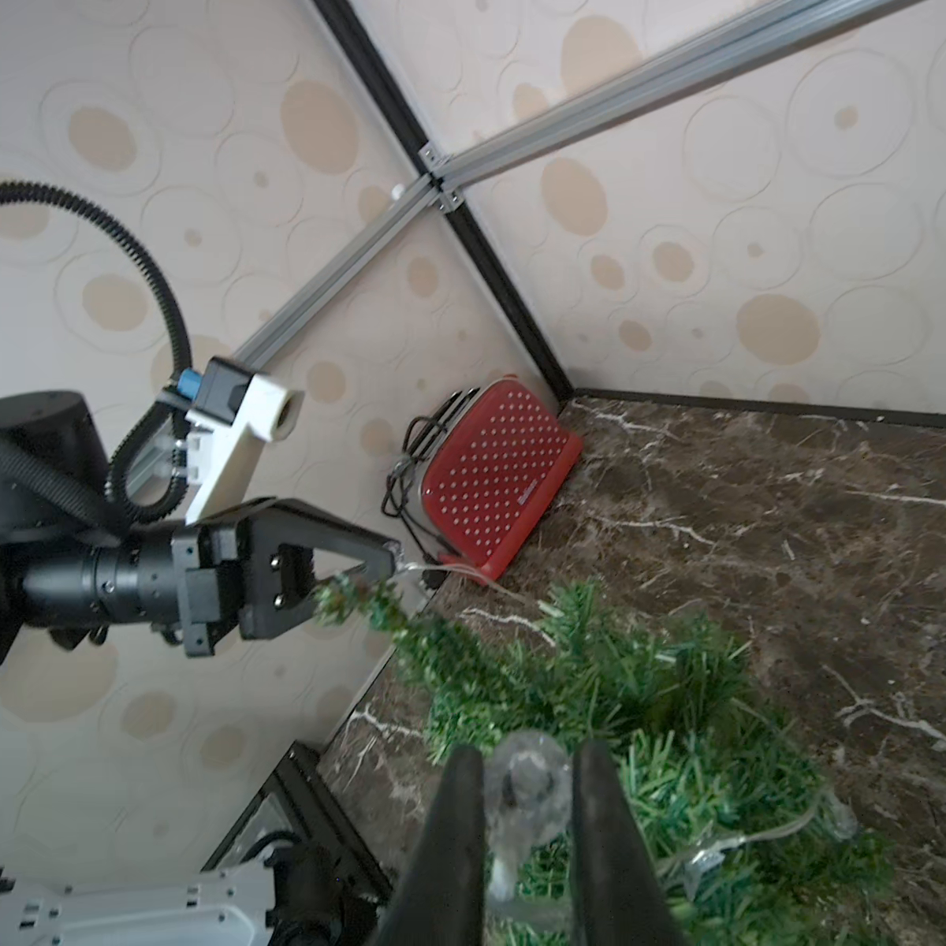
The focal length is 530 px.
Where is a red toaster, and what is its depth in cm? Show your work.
Position in the image: (494, 483)
Opposite edges: (422, 550), (529, 391)
Span in pixels = sqrt((529 - 422)^2 + (550 - 391)^2) = 192 px
Real span: about 29.8 cm
Distance = focal length * real span / span in pixels = 530 * 29.8 / 192 = 82.3 cm
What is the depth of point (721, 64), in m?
0.471
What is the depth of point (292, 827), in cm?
70.8
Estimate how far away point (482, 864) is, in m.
0.074
